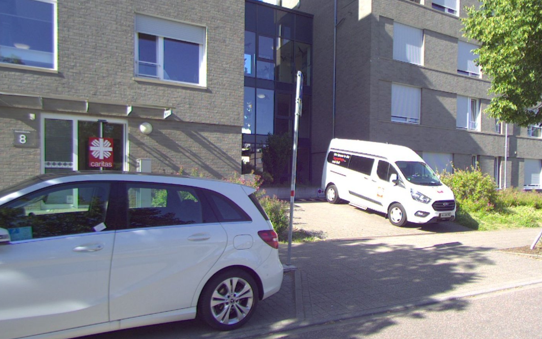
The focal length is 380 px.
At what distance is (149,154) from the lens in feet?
37.6

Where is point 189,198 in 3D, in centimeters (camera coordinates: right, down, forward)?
(-82, 29, 398)

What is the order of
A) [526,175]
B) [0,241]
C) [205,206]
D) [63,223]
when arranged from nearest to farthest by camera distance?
[0,241] < [63,223] < [205,206] < [526,175]

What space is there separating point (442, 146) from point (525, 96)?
1137 centimetres

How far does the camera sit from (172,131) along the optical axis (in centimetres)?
1174

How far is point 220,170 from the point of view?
1244 centimetres

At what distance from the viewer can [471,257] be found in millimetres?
7460

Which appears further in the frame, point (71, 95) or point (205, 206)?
point (71, 95)

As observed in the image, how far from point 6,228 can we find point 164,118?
873 centimetres

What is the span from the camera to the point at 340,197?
15.3 m

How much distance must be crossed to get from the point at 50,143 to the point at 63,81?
5.22 ft

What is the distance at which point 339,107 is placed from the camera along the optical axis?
19.4m

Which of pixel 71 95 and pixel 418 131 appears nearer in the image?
pixel 71 95

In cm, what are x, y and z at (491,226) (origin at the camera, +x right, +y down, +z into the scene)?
(736, 182, 1224)

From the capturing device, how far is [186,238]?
12.3ft

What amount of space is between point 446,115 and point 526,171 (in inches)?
330

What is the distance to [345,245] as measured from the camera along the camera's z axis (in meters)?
8.29

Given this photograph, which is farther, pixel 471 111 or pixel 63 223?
pixel 471 111

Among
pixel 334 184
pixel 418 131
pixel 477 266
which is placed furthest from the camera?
pixel 418 131

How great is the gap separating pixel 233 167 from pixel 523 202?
14392 millimetres

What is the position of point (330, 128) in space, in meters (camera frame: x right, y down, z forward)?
(3.14, -2.05, 19.85)

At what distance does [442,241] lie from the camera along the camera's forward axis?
9.06 meters

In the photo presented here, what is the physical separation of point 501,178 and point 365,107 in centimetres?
1078
